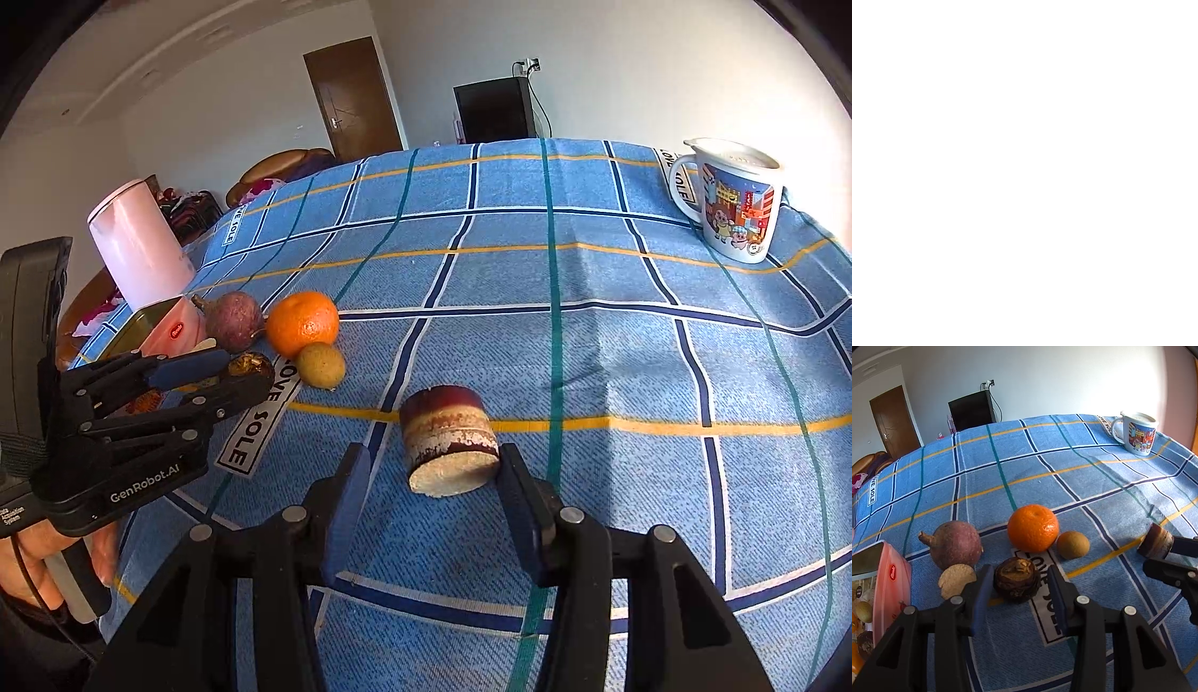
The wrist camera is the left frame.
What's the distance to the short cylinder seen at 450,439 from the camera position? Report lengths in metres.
Roughly 0.103 m
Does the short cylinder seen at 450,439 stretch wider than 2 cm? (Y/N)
Y
